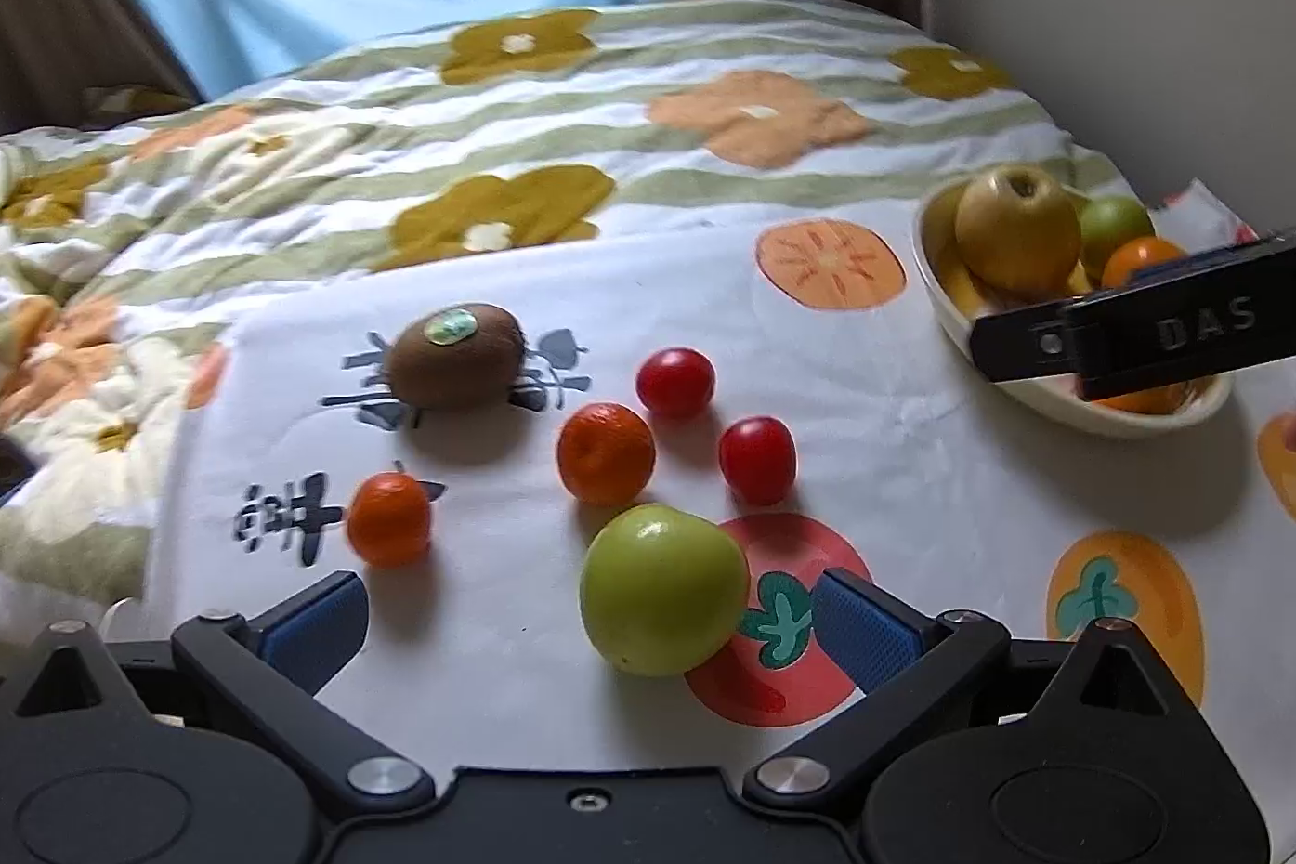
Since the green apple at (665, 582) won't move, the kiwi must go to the right in the image to meet it.
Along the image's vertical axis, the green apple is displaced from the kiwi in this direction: down.
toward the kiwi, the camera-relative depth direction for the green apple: farther
